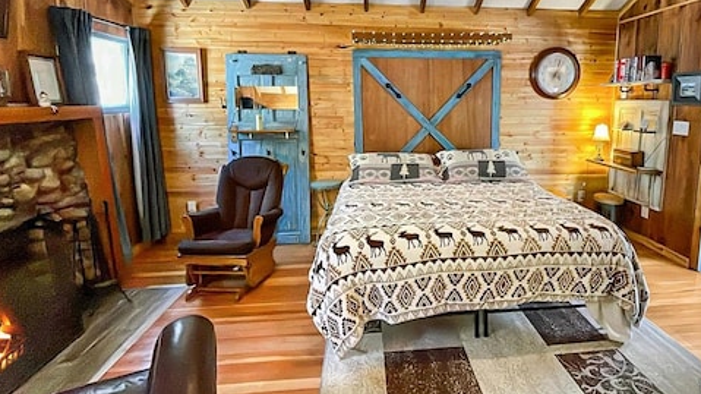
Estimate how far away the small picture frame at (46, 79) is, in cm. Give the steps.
Endpoints: (40, 55), (48, 105)
True span ≈ 36.1 cm
Span in the image = sqrt((48 - 40)^2 + (105 - 55)^2) = 51 px
Focal length ≈ 470 px
Distance from the camera = focal length * true span / span in the image = 470 * 36.1 / 51 = 332.7 cm
